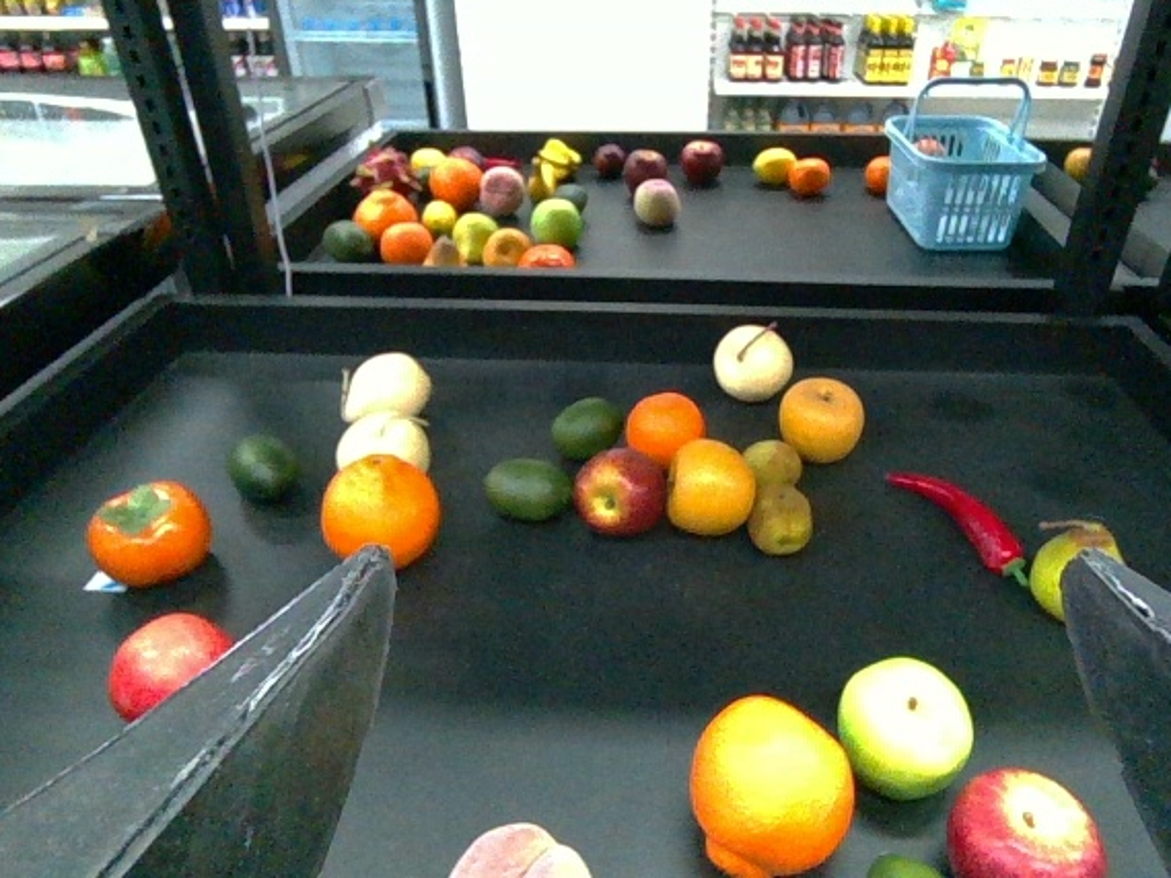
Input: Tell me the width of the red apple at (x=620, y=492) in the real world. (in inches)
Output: 3.1 inches
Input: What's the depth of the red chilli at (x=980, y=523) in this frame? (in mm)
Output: 715 millimeters
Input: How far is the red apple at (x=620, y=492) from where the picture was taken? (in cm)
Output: 70.9 centimeters
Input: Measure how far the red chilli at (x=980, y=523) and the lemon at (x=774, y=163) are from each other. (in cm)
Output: 103.4 centimeters
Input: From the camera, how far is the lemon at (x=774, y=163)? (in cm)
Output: 158.3 centimeters
